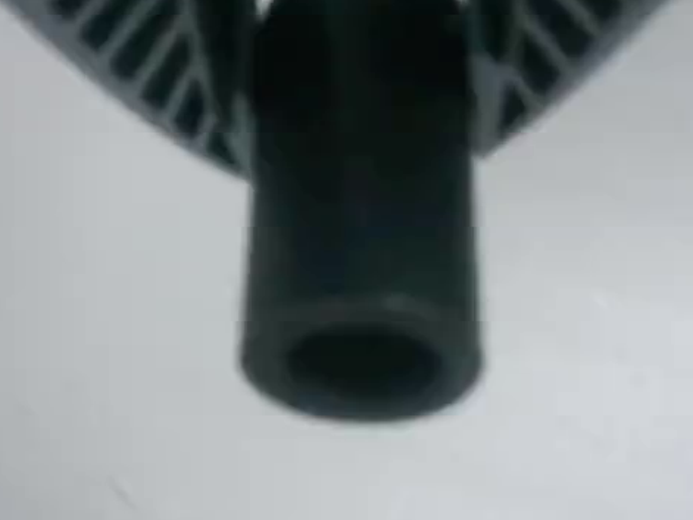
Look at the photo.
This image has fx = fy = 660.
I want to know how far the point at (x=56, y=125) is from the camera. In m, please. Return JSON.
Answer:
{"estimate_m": 0.25}
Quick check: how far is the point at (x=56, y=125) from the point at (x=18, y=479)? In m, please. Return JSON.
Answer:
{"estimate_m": 0.14}
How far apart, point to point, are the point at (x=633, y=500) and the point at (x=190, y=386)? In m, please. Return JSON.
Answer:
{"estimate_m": 0.17}
